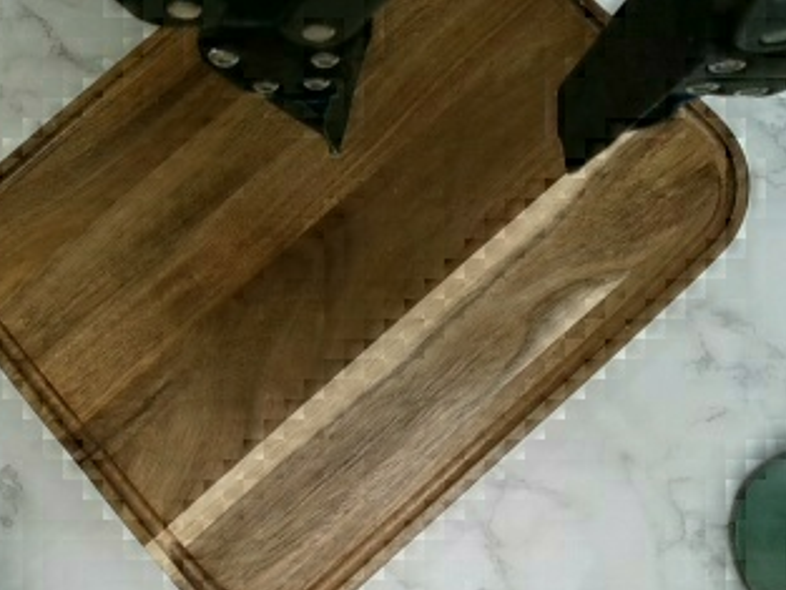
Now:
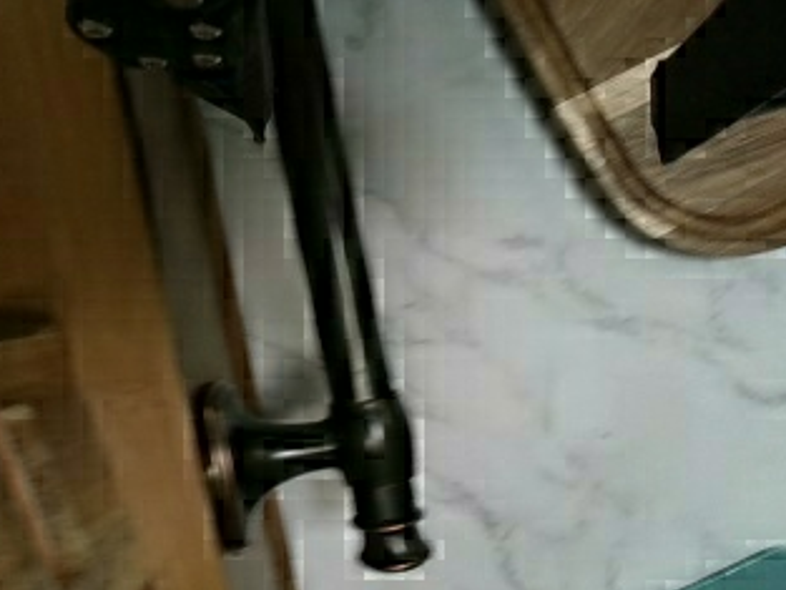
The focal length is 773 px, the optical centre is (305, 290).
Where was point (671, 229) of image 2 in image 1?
out of view
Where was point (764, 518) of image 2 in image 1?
out of view
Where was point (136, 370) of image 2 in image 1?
out of view
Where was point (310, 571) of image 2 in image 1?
out of view
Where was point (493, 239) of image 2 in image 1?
out of view
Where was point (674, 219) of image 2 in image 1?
out of view
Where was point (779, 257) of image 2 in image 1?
out of view
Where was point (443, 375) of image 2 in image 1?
out of view
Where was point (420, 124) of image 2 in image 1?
[63, 572]
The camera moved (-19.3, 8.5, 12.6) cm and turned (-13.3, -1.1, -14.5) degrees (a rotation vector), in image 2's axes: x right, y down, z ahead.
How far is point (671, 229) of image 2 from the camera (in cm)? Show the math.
Match in image 1: out of view, so can't triangulate
Depth ≈ 30.0 cm
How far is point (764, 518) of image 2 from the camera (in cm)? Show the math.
Match in image 1: out of view, so can't triangulate
Depth ≈ 31.8 cm
